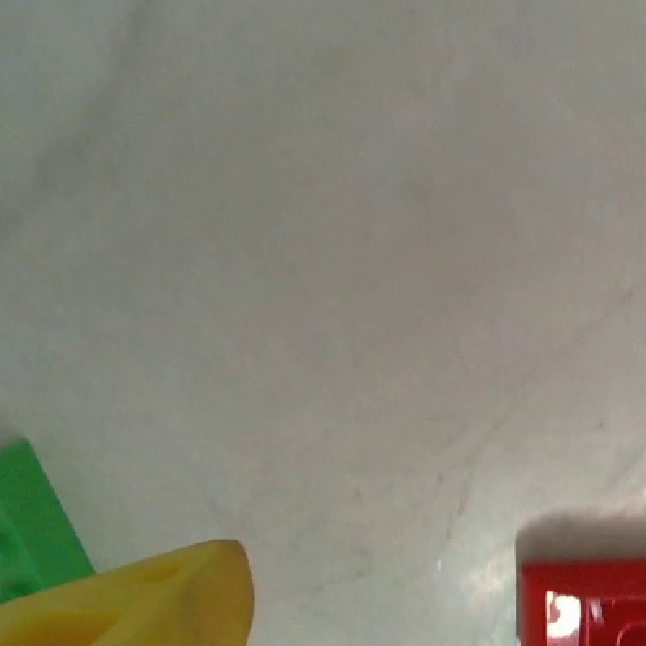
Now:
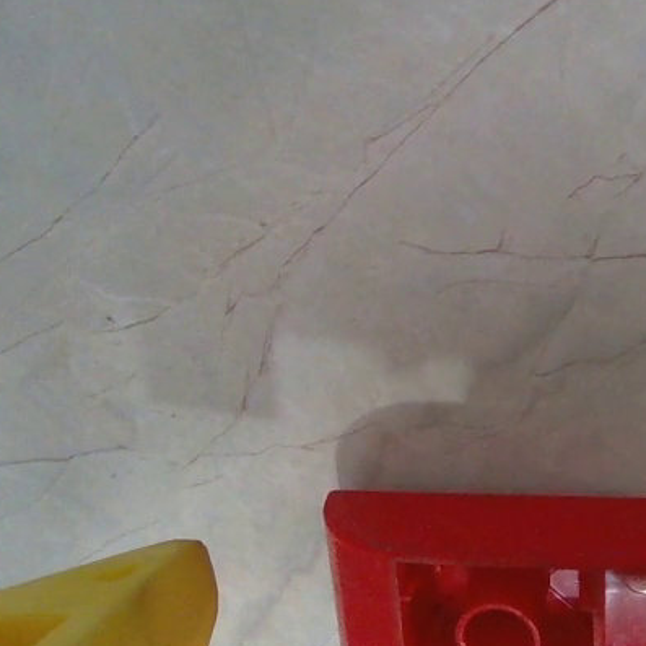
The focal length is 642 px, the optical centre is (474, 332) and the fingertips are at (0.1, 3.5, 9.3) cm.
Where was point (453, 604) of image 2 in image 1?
[611, 625]
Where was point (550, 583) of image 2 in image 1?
out of view
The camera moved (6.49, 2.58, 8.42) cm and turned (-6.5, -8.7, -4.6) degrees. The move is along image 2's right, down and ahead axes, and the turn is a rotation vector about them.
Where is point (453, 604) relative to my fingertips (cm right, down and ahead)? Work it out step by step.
Same point in image 1: (611, 625)
Lens distortion: small
Corrected for the turn = (611, 625) rotated by (6.5, 8.7, 4.6) degrees = (687, 565)
Shift in x = 687 - 453 = 234 px
Pixels from centre = 687 - 474 = 213 px
Depth = (focal length · move right - pixels from centre · move ahead) / shift = (642 · 6.49 - 213 · 8.42) / 234 = (4166.58 - 1793.46) / 234 = 2373.12 / 234 = 10.1 cm
Right of the camera = (x - centre x) · depth / focal length = (453 - 474) · 10.1 / 642 = -0.3 cm
Down from the camera = (y - centre y) · depth / focal length = (604 - 332) · 10.1 / 642 = 4.3 cm
Offset = (right, down, depth) - fingertips = (-0.3, 4.3, 10.1) - (0.1, 3.5, 9.3) = (-0.4, 0.8, 0.8) cm
Between the fingers? maybe
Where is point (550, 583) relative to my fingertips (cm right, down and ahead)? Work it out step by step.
Same point in image 1: out of view, so can't triangulate
Estimated depth ≈ 9.7 cm
Right of the camera = (x - centre x) · depth / focal length = (550 - 474) · 9.7 / 642 = 1.1 cm
Down from the camera = (y - centre y) · depth / focal length = (583 - 332) · 9.7 / 642 = 3.8 cm
Offset = (right, down, depth) - fingertips = (1.1, 3.8, 9.7) - (0.1, 3.5, 9.3) = (1.0, 0.3, 0.4) cm
Between the fingers? yes
